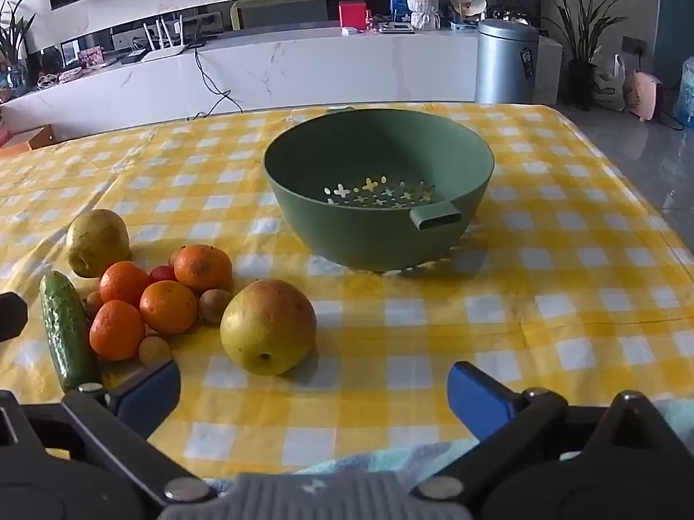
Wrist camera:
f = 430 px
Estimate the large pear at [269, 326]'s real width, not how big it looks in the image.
Roughly 6.3 cm.
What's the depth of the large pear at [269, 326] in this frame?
Approximately 25.9 cm.
